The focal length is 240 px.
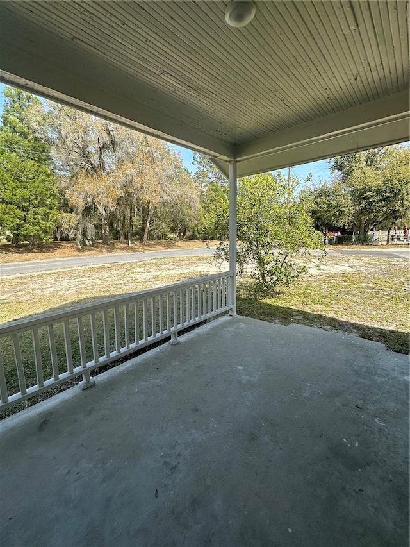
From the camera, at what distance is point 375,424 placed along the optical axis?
66.5 inches

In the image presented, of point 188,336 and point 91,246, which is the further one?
point 91,246

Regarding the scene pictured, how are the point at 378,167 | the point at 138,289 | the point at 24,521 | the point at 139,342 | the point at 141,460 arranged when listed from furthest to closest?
1. the point at 378,167
2. the point at 138,289
3. the point at 139,342
4. the point at 141,460
5. the point at 24,521

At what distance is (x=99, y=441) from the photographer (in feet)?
5.14

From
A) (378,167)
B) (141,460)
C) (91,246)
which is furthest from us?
(378,167)

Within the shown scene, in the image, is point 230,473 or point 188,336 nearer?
point 230,473

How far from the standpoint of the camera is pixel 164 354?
2830 millimetres

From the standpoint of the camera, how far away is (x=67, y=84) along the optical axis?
71.6 inches

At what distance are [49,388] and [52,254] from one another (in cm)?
631

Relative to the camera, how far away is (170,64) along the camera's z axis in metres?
1.82

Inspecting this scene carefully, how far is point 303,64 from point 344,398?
266 cm

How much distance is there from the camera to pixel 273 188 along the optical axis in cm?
484

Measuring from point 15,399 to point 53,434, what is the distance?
0.46 meters

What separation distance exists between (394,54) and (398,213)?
14.0 metres

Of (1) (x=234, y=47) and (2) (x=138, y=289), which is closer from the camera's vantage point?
(1) (x=234, y=47)

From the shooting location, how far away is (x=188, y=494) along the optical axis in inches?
48.3

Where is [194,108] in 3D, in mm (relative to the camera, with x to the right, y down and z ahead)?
(-110, -1714, 2496)

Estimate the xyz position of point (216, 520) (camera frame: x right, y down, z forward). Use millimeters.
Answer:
(55, 1135, 1104)

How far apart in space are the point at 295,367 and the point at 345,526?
143 centimetres

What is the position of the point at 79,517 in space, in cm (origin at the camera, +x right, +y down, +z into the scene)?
(-59, 114, 112)

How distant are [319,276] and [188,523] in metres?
7.13

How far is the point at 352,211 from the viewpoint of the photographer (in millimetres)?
13500

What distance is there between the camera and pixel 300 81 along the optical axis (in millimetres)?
2064
